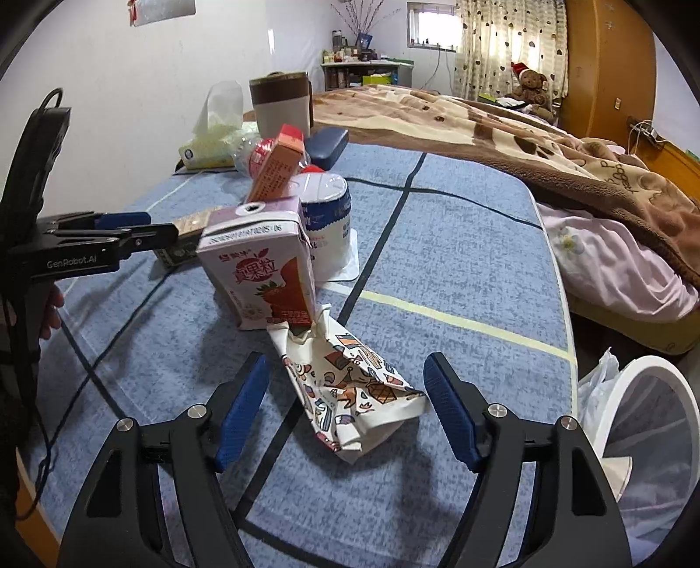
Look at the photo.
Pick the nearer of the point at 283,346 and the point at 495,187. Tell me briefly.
The point at 283,346 is closer.

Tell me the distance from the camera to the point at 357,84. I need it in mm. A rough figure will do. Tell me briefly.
About 1848 millimeters.

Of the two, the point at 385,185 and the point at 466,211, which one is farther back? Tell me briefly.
The point at 385,185 sits farther back.

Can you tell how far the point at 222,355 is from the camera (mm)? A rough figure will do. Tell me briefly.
The camera is 151 millimeters from the point at 222,355.

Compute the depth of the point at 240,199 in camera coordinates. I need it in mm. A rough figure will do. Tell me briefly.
Close to 280 millimeters.

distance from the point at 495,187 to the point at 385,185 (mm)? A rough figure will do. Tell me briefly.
Just about 145 millimeters.

